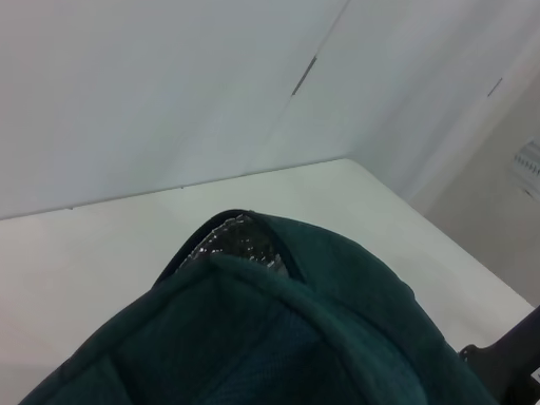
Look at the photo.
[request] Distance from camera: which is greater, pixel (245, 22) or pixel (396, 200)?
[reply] Pixel (396, 200).
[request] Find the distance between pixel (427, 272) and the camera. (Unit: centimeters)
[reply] 75.4 cm.
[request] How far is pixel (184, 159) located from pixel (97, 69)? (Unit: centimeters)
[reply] 17.6 cm.
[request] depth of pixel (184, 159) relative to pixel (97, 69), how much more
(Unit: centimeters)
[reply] 16.7 cm.
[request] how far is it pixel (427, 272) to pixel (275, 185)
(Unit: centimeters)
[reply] 20.6 cm.
